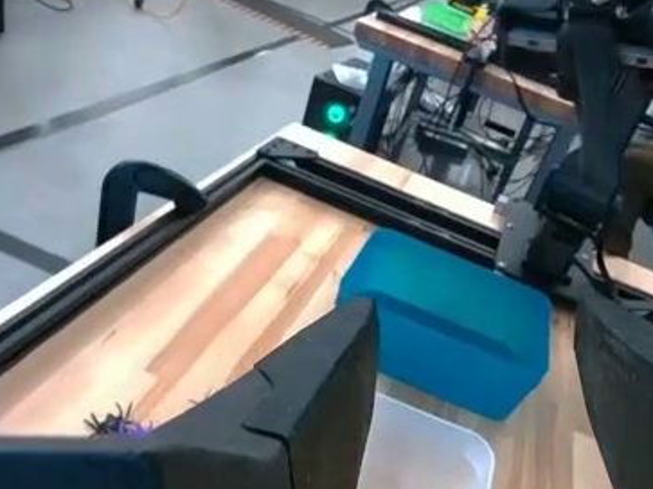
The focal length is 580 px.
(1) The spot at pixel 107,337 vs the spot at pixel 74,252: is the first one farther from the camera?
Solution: No.
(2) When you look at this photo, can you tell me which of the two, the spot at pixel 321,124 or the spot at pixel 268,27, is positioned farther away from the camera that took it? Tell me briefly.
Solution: The spot at pixel 268,27 is further away.
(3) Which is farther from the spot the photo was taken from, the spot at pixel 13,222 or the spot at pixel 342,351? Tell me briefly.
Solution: It's the spot at pixel 13,222.
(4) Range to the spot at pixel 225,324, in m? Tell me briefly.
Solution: Around 0.51 m.
